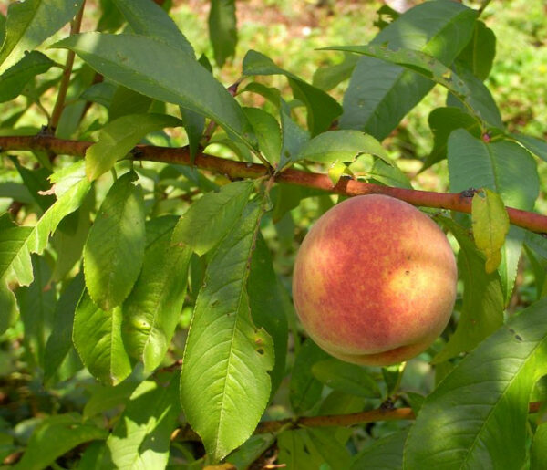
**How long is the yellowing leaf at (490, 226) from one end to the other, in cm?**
about 3.4 cm

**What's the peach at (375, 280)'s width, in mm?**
about 70 mm

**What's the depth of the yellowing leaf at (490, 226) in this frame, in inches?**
about 17.3 in

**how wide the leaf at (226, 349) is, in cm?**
about 3.7 cm

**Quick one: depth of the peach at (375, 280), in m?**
about 0.447 m

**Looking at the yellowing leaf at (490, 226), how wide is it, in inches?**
about 0.6 in

